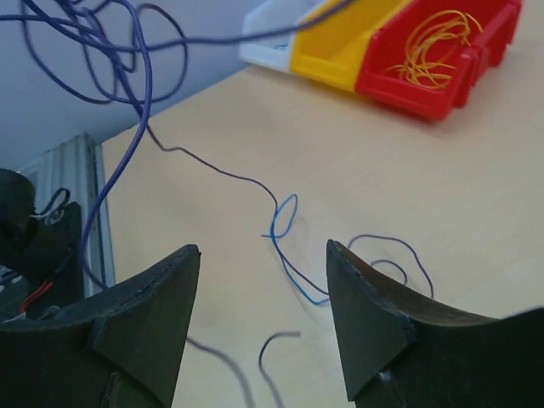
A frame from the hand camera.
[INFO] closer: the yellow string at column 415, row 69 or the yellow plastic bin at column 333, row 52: The yellow string.
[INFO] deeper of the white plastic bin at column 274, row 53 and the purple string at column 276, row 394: The white plastic bin.
